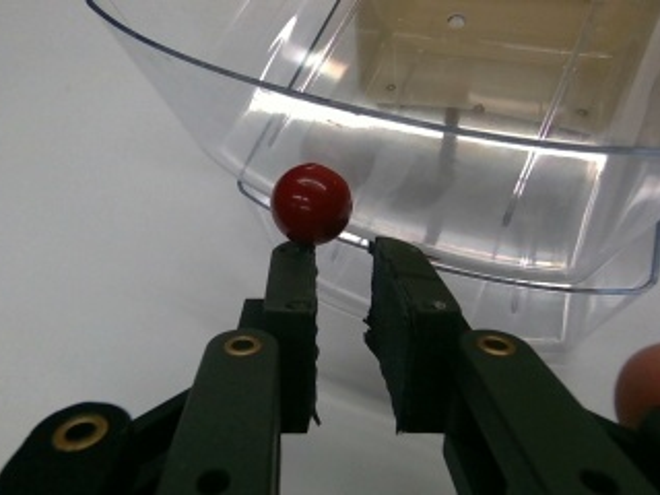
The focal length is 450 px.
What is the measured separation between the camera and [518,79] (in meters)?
0.257

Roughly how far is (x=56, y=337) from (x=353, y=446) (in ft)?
0.448

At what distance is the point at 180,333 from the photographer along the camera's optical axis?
186 millimetres

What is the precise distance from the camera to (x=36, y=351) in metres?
0.187

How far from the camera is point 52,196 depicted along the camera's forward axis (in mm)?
247

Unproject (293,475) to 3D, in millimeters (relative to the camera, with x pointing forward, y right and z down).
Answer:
(150, -12, 77)

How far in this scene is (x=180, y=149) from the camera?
0.262 metres

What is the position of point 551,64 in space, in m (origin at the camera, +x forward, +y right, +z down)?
(0.262, 0.126, -0.104)

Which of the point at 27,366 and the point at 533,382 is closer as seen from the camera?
the point at 533,382

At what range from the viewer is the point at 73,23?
0.387 meters

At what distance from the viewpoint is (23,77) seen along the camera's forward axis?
336mm

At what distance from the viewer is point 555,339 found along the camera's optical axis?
172mm

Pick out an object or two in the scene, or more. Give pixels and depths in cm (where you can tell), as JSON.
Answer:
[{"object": "bin", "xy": [489, 133]}, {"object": "small red ball", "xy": [312, 203], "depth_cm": 10.7}]

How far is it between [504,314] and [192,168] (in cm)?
17.8

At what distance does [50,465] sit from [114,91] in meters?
0.317

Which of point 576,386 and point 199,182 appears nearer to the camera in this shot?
point 576,386

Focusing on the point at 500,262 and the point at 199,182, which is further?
the point at 199,182

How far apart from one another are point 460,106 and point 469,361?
209mm
